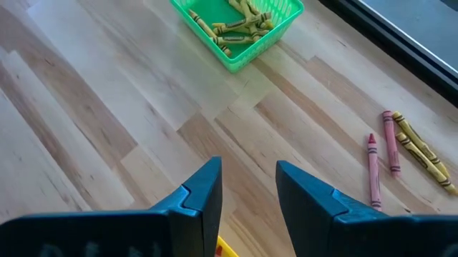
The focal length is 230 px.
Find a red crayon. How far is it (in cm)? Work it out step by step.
Position in the image: (395, 167)
Endpoints: (386, 110), (396, 176)
Apparent span = sqrt((396 - 386)^2 + (176 - 110)^2) = 67 px
Actual span: about 7.9 cm
Distance from the camera = focal length * actual span / apparent span = 230 * 7.9 / 67 = 27.1 cm
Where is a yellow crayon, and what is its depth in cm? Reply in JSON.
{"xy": [398, 118], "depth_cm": 28.1}
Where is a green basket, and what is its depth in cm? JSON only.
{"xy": [215, 11], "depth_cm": 32.9}
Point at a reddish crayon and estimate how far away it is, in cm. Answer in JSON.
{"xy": [374, 182], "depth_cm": 26.4}
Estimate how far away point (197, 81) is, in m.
0.31
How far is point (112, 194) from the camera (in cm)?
27.2
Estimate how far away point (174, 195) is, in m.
0.07
